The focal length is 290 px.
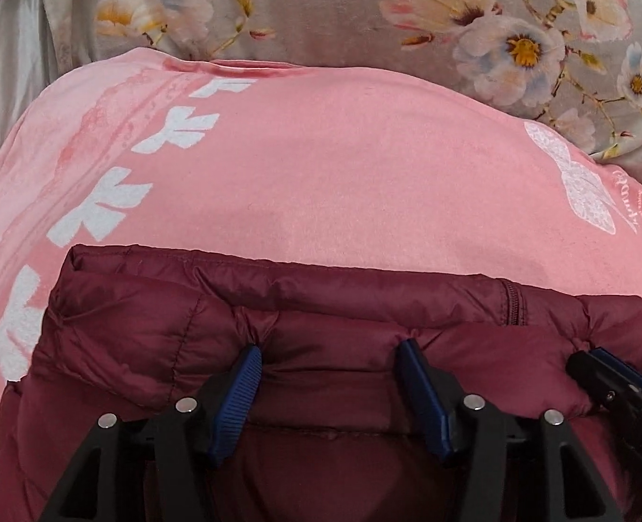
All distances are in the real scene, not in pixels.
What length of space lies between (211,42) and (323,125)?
32.5 centimetres

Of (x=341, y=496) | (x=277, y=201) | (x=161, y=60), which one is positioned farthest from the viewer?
(x=161, y=60)

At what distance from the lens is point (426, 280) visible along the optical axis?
0.131 m

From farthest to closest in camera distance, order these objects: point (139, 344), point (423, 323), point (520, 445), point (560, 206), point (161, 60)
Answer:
point (161, 60) → point (560, 206) → point (423, 323) → point (139, 344) → point (520, 445)

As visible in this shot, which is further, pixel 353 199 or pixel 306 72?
pixel 306 72

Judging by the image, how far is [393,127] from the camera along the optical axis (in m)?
0.316

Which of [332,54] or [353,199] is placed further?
[332,54]

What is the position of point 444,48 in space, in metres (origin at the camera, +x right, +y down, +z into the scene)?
(0.200, -0.356, 0.355)

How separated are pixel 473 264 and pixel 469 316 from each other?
9.3cm

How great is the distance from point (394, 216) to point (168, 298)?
18.0 cm

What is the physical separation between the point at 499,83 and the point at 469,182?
1.041 feet

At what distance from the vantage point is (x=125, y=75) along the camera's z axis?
334 millimetres

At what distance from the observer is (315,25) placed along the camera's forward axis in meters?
0.356

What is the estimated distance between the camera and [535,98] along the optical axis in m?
0.377

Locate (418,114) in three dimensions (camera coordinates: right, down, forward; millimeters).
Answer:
(127, -194, 334)

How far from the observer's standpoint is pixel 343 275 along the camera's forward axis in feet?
0.426

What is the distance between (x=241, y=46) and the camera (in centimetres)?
40.2

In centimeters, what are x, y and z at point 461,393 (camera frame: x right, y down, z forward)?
(4.3, 4.0, 7.4)

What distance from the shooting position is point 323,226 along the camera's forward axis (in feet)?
0.713

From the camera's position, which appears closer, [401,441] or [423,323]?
[401,441]

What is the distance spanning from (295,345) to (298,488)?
0.057m

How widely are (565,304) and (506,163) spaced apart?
0.241 m

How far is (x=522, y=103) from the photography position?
398mm
